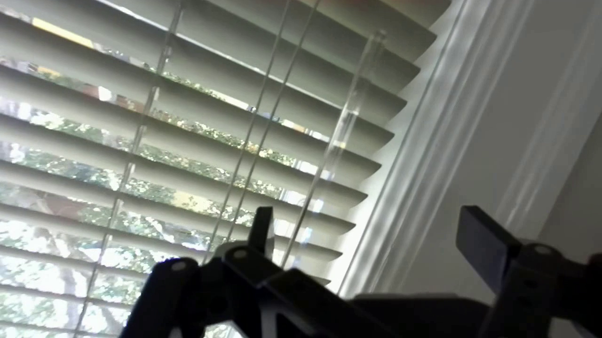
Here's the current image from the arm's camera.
Estimate depth: the grey wall at 479,117. Give it in inches.
7.8 in
Estimate how far from the lens pixel 138,225 is. Give it in inches.
7.5 in
Which is farther away in this picture, pixel 147,146 or pixel 400,188?
pixel 400,188
Which is nearer in depth, pixel 131,103 or pixel 224,216?
pixel 131,103
Distance between the grey wall at 479,117 and pixel 138,225 please
Give it in inches.
7.9 in
For this image, is pixel 182,130 less than 4 in away from the camera? Write 1 for yes and 0 for no.
0
Give me the depth of pixel 320,180. Give it in inches.
8.2 in
